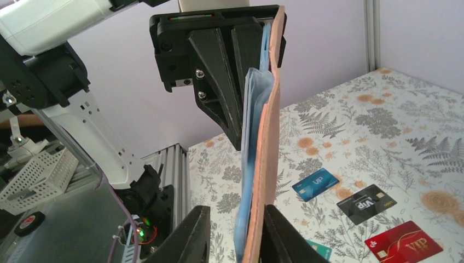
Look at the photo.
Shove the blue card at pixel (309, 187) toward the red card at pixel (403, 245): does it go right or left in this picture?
right
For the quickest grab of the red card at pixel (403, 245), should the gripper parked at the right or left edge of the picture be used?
right
